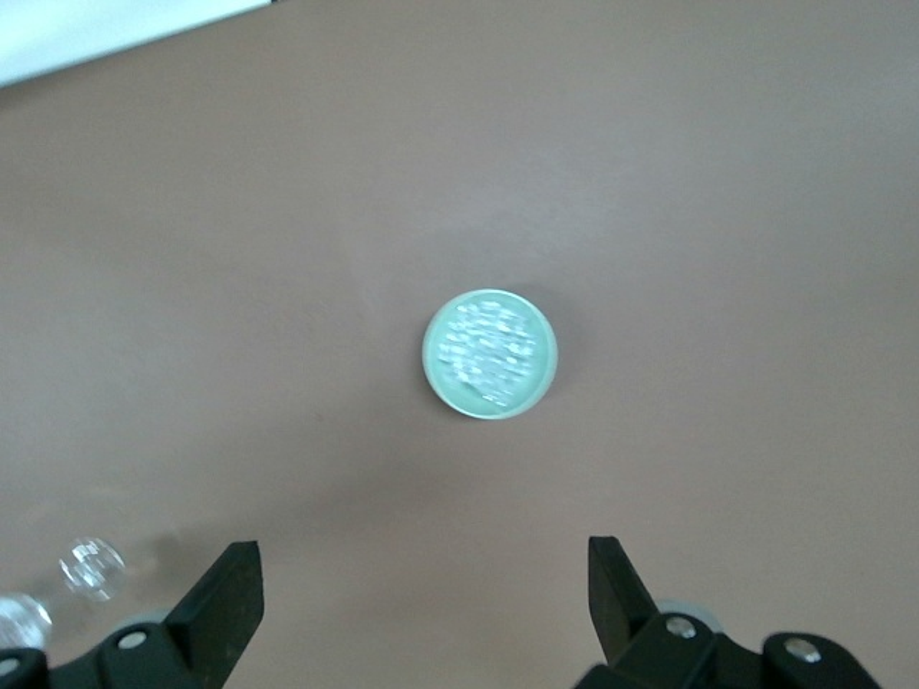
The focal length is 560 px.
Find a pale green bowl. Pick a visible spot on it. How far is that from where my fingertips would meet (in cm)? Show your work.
Where the fingertips would meet: pixel (426, 549), depth ≈ 16.4 cm
Pale green bowl: pixel (461, 395), depth ≈ 60.0 cm
Forward = object depth - fingertip depth = 60.0 - 16.4 = 43.6 cm
Right of the fingertips ≈ 0.9 cm
Down from the fingertips ≈ -0.7 cm
Distance = sqrt(forward^2 + right^2 + down^2) = sqrt(43.6^2 + 0.9^2 + (-0.7)^2) = 43.6 cm
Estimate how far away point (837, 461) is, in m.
0.639
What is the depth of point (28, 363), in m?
0.621
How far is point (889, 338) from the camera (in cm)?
62.7
